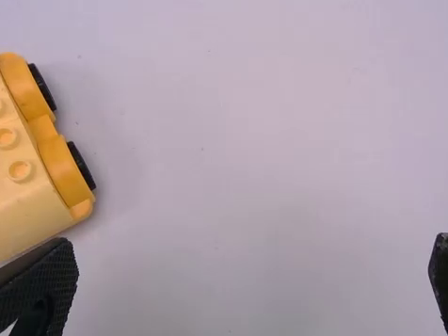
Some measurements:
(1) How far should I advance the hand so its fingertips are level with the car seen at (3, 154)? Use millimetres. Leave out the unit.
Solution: 60
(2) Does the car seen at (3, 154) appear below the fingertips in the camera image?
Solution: no
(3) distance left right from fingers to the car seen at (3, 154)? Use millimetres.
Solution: left: 103
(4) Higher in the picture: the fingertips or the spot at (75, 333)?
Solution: the fingertips
